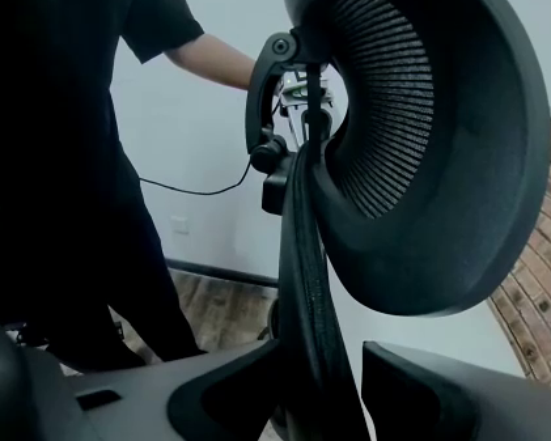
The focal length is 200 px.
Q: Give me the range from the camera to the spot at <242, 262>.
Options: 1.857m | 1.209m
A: 1.209m
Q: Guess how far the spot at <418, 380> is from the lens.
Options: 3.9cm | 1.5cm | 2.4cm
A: 3.9cm
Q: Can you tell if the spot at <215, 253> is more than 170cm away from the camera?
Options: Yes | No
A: No
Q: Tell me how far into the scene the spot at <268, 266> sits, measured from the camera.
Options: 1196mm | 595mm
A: 1196mm
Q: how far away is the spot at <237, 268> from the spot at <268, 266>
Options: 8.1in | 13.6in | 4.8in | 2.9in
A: 8.1in
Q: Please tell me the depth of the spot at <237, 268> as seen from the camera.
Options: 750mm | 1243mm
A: 1243mm
